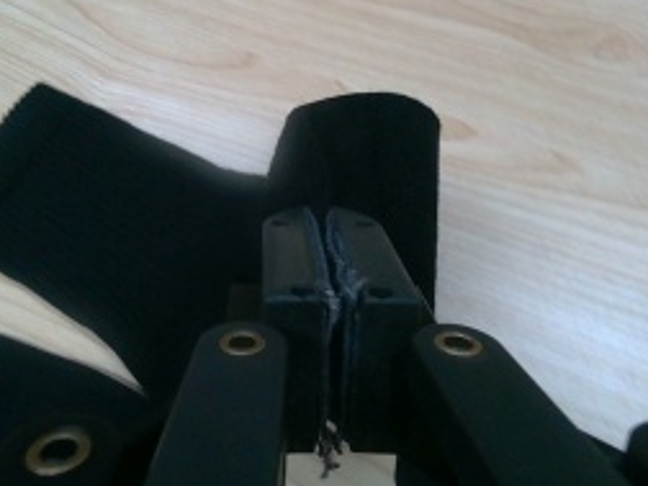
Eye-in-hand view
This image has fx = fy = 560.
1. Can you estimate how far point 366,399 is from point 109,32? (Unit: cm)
21.8 cm.
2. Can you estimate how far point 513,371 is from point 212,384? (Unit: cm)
3.6 cm.
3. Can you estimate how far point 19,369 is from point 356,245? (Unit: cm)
14.0 cm.
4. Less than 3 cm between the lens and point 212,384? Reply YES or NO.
NO.
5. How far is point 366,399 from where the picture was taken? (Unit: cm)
8.3 cm.
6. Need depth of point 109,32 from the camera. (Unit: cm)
23.6 cm.
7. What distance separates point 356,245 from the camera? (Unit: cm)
9.5 cm.
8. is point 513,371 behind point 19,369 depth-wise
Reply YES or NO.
NO.
